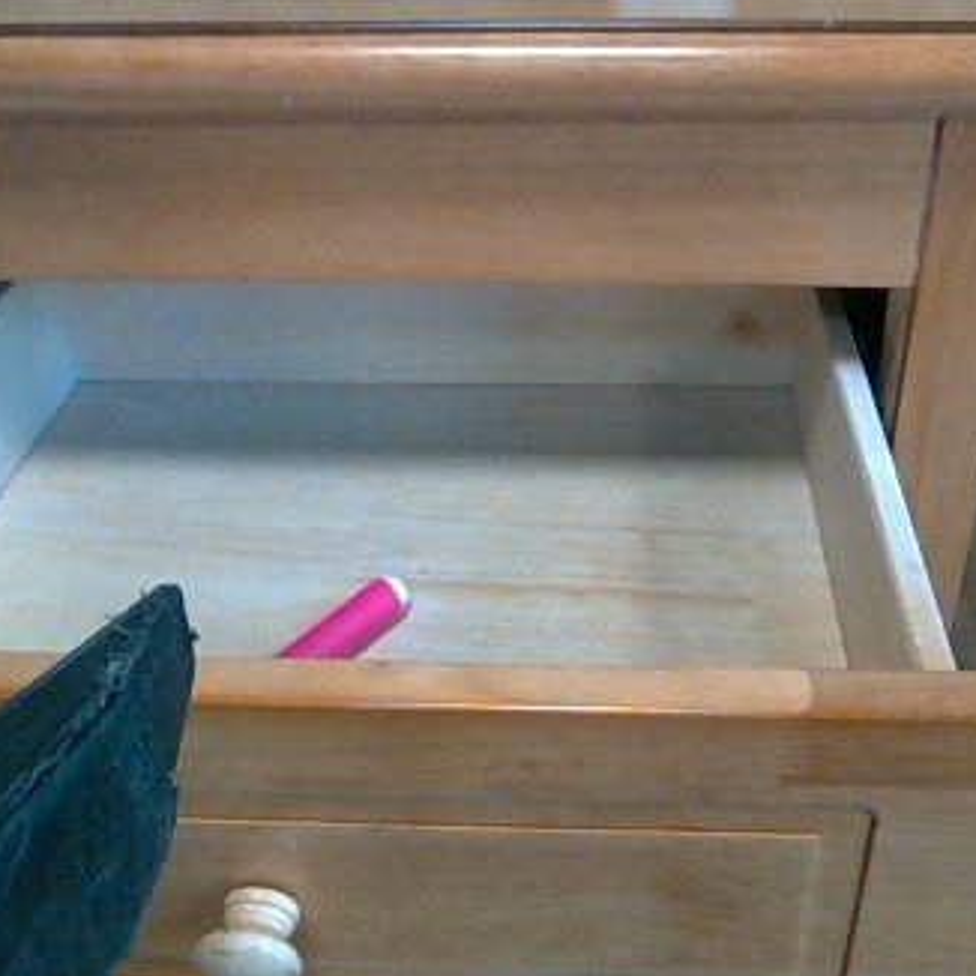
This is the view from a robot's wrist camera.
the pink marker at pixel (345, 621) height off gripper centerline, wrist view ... Down 8.4 inches.
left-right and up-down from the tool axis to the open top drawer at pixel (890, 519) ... Right 3.5 inches; down 6.0 inches.
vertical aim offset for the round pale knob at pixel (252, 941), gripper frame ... Down 7.4 inches.
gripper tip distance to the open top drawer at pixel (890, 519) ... 10.8 inches.
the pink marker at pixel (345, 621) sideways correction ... Left 3.3 inches.
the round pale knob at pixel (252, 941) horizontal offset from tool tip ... Left 3.2 inches.
